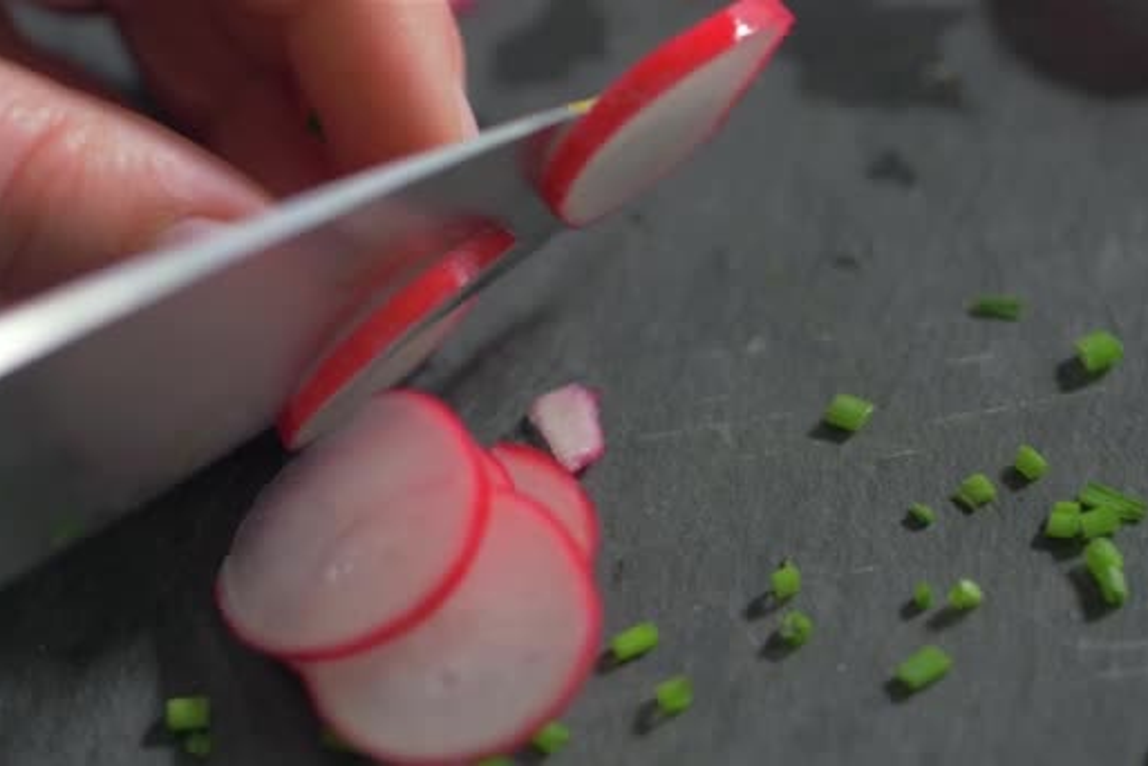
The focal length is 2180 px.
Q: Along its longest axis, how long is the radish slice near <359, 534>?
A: ~0.027 m
